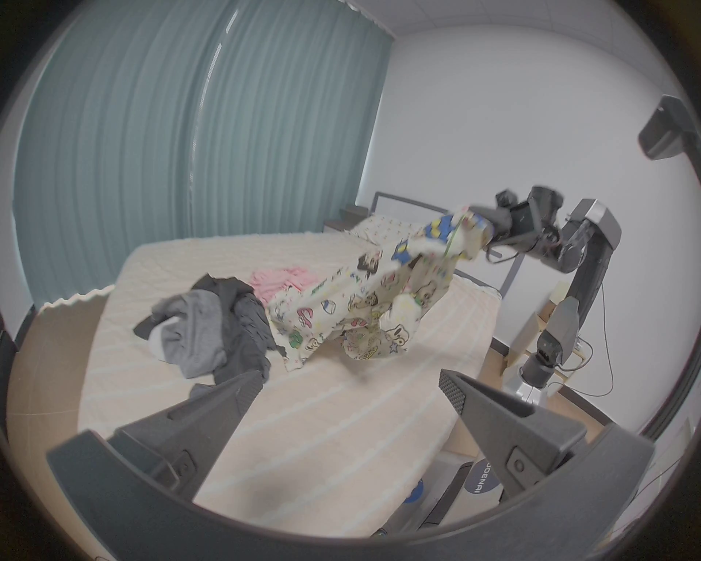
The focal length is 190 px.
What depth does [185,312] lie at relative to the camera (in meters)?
0.365

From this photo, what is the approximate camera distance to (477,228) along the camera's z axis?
0.202m

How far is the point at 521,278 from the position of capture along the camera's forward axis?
43.03 inches

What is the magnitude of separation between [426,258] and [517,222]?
5.99 inches

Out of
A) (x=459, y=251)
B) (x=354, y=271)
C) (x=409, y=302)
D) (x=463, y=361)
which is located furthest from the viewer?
(x=463, y=361)

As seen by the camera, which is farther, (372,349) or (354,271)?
(372,349)

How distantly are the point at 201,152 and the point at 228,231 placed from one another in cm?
62.8

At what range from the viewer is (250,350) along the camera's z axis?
0.352 meters

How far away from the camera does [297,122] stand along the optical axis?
1.250 metres

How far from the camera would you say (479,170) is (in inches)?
44.70

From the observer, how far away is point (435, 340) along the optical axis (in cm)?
61.0

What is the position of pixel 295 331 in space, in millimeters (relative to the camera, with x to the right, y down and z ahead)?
(-122, 114, 409)

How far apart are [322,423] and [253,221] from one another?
155.7 cm

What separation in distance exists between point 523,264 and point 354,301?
1482mm

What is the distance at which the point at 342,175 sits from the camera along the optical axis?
6.049 feet

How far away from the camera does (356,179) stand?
1.983 m

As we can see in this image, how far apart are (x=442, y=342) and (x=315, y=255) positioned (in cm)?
80.1

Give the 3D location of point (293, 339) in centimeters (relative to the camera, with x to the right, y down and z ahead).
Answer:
(-13.3, 13.9, 42.9)

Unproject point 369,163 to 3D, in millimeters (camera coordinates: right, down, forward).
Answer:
(220, -1285, 1878)

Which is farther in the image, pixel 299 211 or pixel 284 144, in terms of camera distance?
pixel 299 211

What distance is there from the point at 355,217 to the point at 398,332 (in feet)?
6.150

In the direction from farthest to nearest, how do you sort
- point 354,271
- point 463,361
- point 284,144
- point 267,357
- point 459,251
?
point 284,144 → point 463,361 → point 267,357 → point 354,271 → point 459,251

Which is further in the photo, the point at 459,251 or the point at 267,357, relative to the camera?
the point at 267,357
